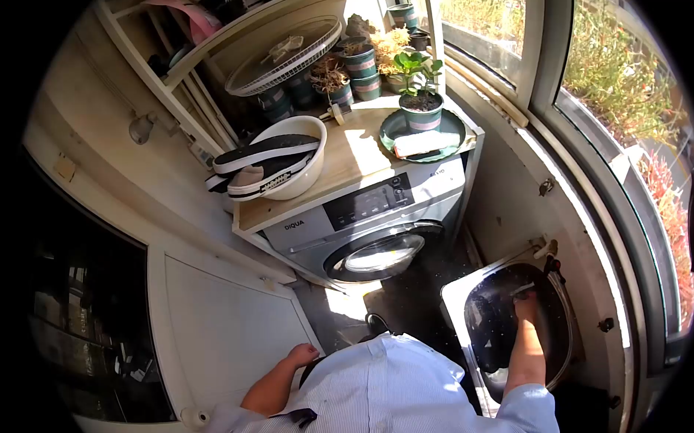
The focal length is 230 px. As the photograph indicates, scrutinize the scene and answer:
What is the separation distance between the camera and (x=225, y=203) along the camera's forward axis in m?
0.910

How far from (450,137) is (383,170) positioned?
0.182m

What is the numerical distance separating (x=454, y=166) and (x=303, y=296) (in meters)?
1.261

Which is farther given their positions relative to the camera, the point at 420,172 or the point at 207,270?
the point at 207,270

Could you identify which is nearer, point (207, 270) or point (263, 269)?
point (207, 270)

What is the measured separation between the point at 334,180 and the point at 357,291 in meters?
0.973

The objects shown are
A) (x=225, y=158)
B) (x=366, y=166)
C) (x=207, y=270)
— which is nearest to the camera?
(x=225, y=158)

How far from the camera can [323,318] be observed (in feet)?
4.416

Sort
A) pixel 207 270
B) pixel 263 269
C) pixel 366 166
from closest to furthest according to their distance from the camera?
pixel 366 166, pixel 207 270, pixel 263 269

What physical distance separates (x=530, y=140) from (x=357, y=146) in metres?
0.429

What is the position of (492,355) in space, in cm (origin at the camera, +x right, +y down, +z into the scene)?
(43.8, 42.5, 48.9)

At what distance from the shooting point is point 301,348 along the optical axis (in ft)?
1.875

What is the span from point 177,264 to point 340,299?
1.010 meters

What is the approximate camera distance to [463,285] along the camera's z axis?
21.92 inches

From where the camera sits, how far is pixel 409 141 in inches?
18.83

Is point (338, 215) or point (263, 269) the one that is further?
point (263, 269)

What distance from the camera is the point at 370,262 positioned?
99.2 cm

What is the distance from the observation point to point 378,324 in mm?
1200

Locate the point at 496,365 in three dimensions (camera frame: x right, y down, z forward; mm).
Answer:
(453, 460, 472)

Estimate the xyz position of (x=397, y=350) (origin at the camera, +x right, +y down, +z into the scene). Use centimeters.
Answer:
(8.4, 23.4, 33.9)

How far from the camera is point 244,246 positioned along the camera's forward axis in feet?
3.500

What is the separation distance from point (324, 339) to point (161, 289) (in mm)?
1022

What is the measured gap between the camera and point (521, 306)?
1.478 ft
